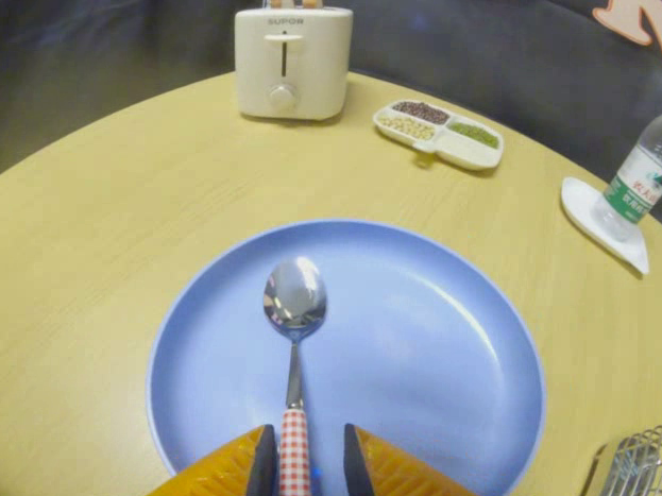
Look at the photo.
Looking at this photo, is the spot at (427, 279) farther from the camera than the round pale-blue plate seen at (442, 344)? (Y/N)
Y
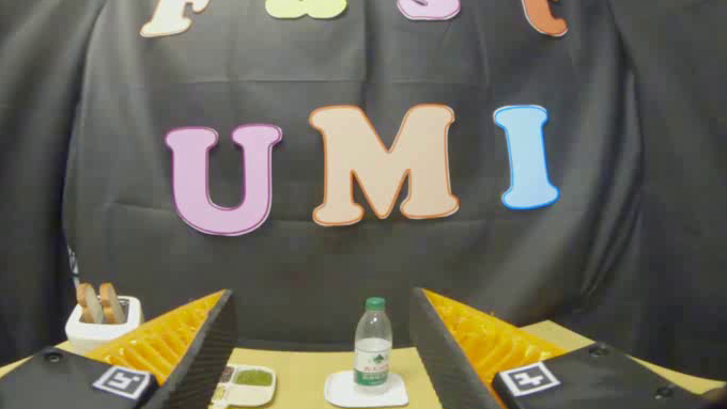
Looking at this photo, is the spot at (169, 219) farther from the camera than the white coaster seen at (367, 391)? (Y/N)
Y
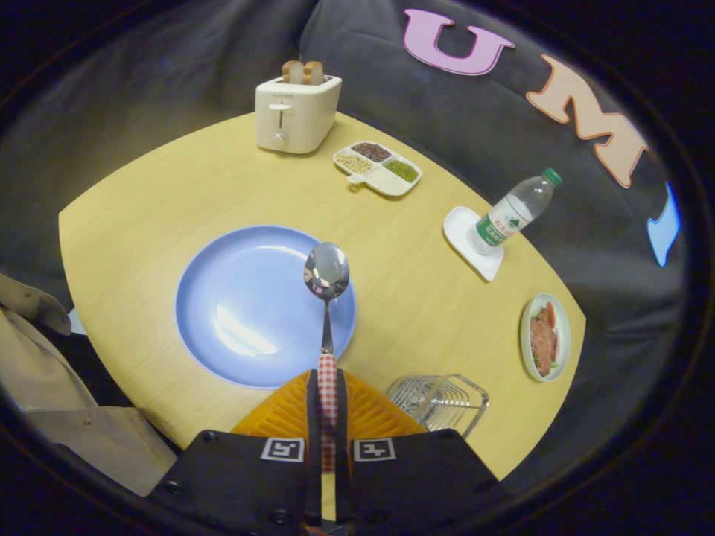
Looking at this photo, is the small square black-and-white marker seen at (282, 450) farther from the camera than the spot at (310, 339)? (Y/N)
N
